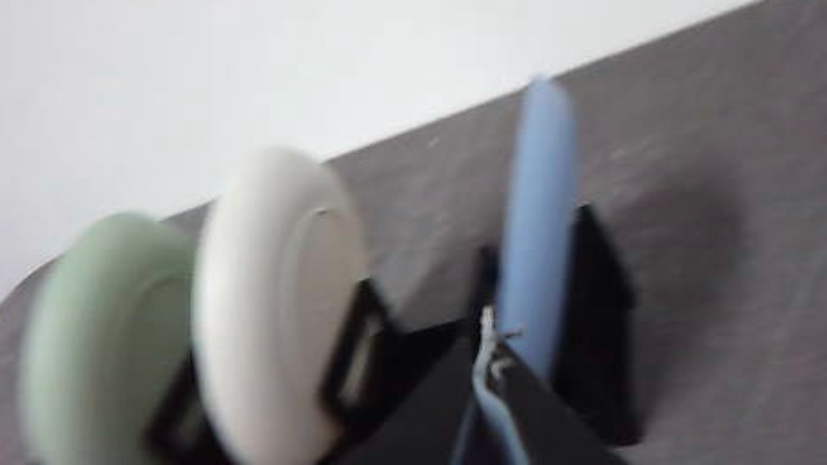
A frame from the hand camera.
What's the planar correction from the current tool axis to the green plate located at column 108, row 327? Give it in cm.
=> Left by 22.4 centimeters and down by 17.3 centimeters.
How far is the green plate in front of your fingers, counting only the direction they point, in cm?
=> 31.2 centimeters.
